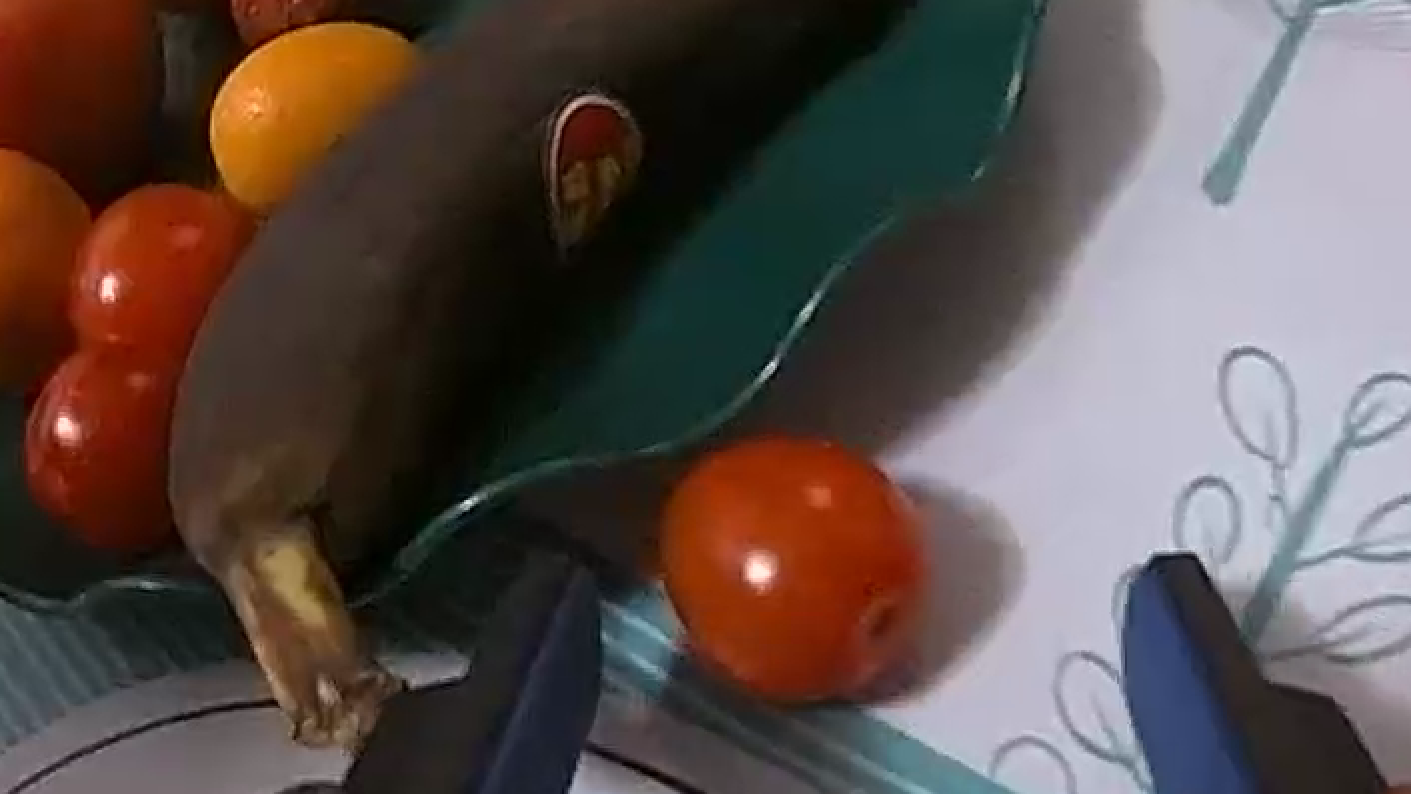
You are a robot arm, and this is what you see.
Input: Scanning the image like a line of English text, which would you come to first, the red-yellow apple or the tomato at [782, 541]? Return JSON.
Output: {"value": "the red-yellow apple"}
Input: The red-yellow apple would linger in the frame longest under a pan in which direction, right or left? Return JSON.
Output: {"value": "left"}
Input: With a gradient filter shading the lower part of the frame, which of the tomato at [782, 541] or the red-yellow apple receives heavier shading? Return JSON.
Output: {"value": "the tomato"}
